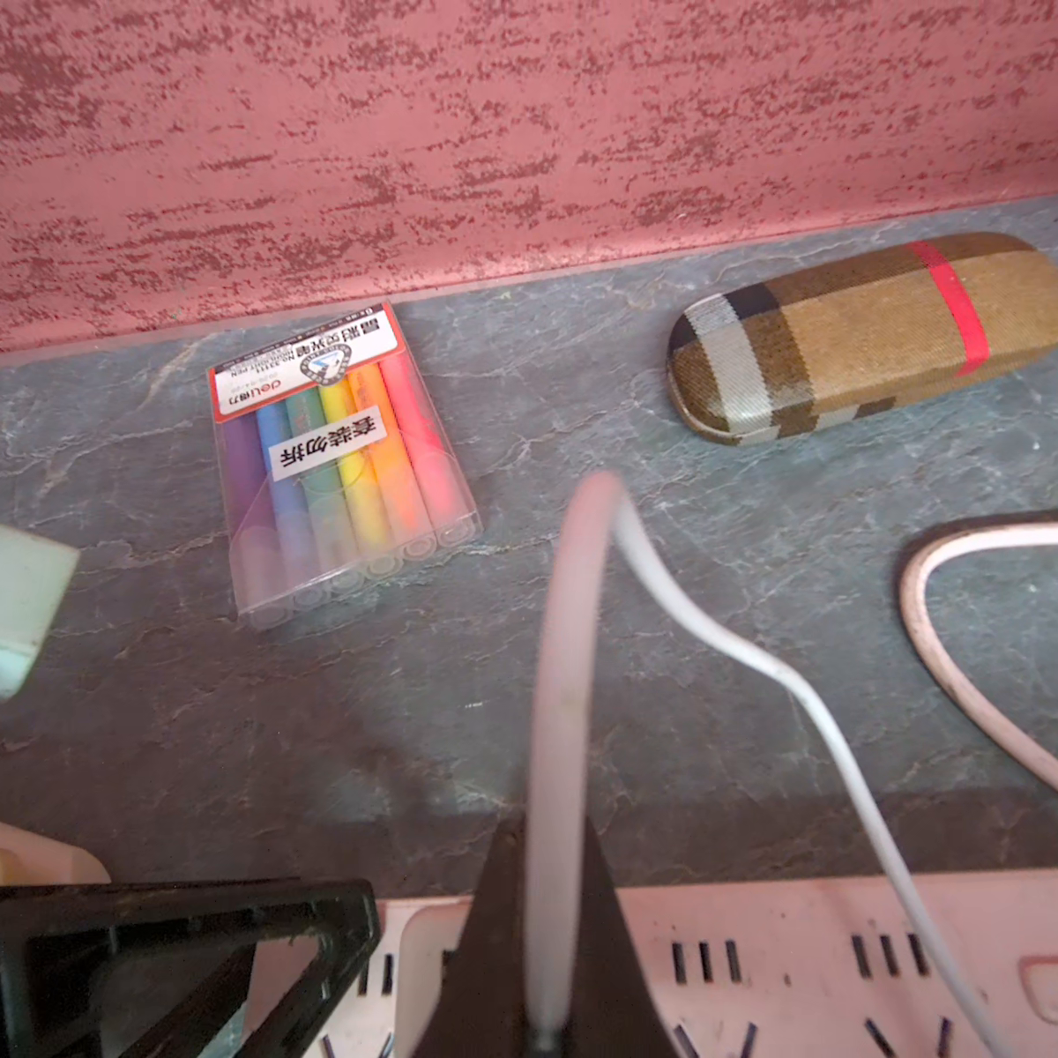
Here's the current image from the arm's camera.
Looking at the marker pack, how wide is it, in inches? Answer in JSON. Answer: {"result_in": 3.7}
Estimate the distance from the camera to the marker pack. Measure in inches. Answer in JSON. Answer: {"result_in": 9.6}
